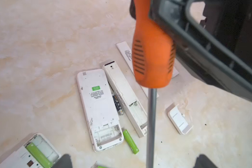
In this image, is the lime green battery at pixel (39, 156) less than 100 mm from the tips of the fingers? No.
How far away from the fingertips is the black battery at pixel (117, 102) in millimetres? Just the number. 225
